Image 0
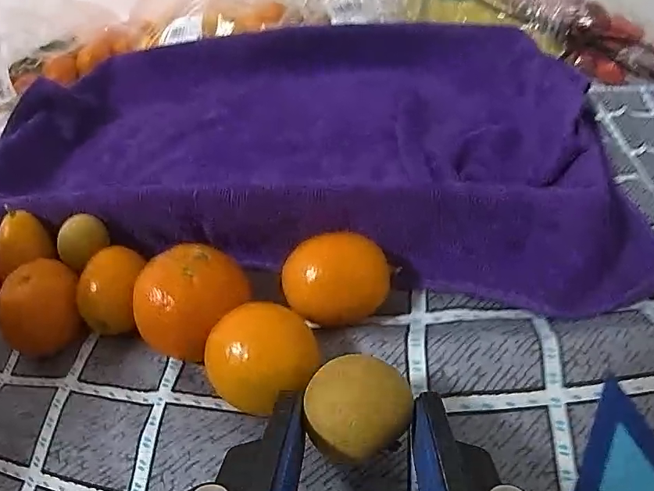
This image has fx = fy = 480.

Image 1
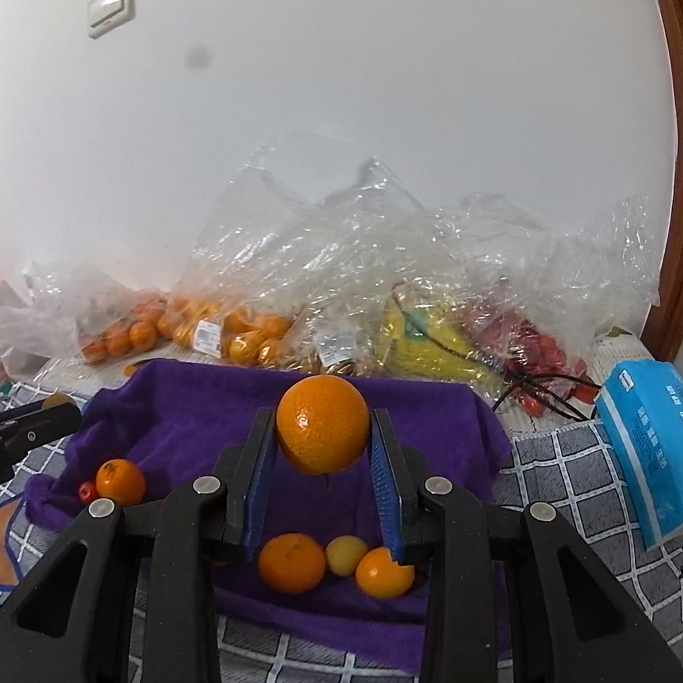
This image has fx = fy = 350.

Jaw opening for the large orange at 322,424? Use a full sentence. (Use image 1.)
To fit around the large orange at 322,424, the fingers should spread 1.2 inches.
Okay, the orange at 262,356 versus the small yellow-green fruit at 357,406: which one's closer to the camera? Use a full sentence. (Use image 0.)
Of the orange at 262,356 and the small yellow-green fruit at 357,406, the camera is closer to the small yellow-green fruit.
